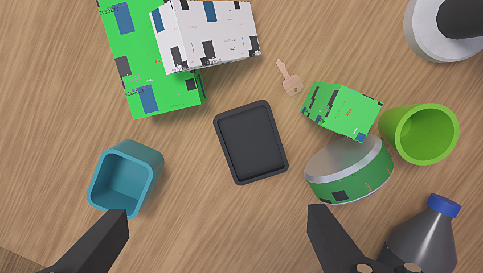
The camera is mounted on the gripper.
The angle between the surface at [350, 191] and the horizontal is 18°.
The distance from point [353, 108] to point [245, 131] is 13.1 cm.
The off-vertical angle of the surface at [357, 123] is 90°.
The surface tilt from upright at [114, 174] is 90°.
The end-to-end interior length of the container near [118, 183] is 6.2 cm.
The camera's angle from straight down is 13°.
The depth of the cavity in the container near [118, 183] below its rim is 4.1 cm.
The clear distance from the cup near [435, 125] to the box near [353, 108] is 3.9 cm.
